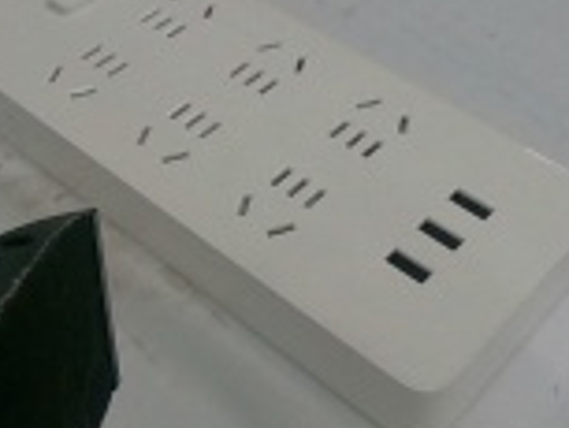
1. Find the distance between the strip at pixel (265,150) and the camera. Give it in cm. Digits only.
23.6
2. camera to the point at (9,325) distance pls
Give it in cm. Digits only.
8.7
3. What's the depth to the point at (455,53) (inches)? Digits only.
12.1
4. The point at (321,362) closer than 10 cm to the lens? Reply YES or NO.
NO
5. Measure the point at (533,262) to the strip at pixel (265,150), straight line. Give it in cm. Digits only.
8.2
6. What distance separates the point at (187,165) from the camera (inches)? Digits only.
9.2
